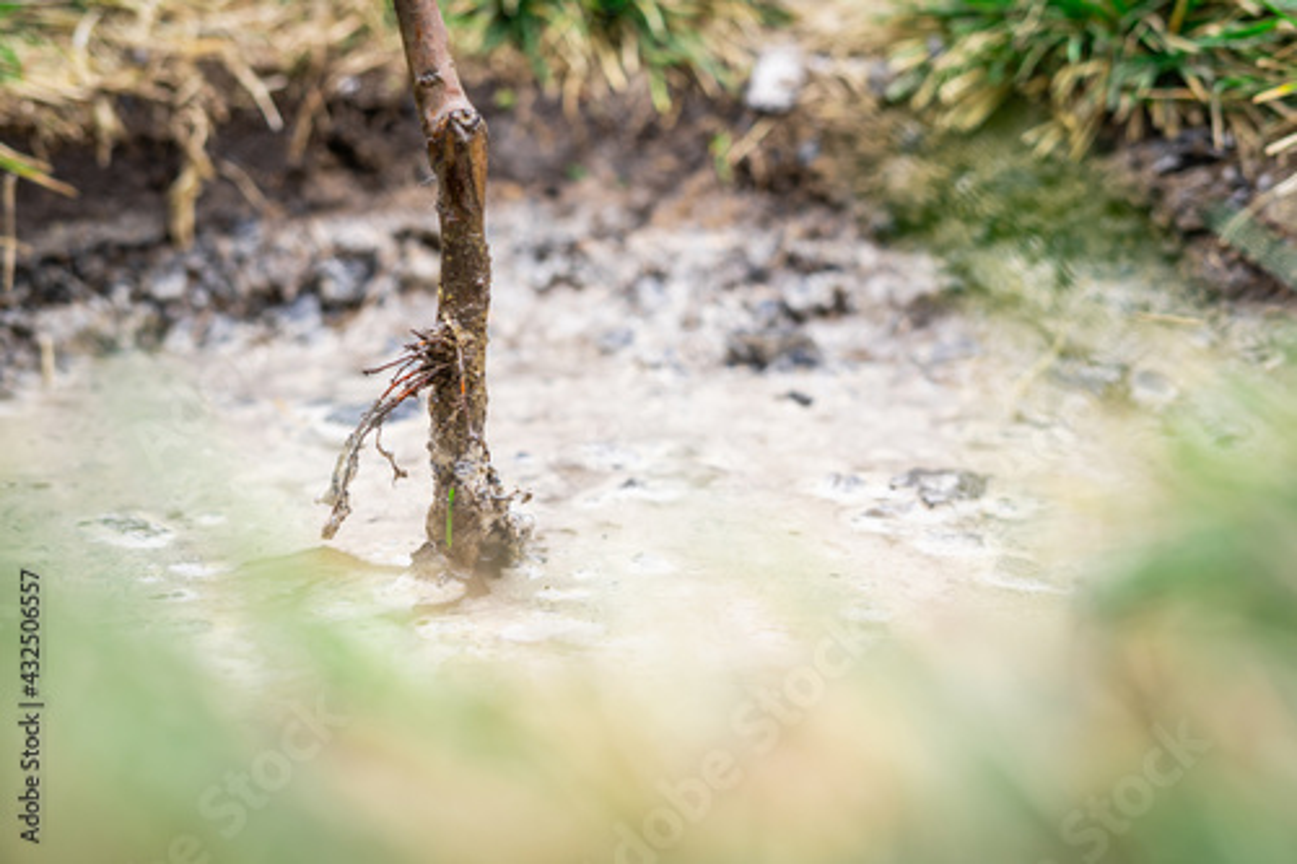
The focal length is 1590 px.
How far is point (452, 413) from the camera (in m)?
0.65
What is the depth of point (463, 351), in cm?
63.7
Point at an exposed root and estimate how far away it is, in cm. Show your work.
Location: (374, 419)
Edges: (322, 533), (444, 328)
Apparent size = √((444 - 322)² + (533 - 328)²) = 239 px
Physical size ≈ 9.5 cm
Depth = focal length × physical size / apparent size = 1590 × 9.5 / 239 = 63.2 cm
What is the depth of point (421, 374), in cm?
63.5
